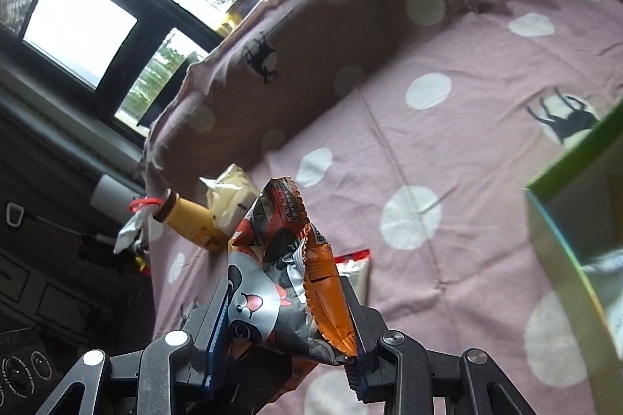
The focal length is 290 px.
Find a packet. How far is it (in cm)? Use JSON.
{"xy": [287, 304], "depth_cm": 8.7}
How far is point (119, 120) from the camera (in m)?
1.267
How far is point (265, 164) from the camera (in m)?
0.541
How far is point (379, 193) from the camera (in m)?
0.307
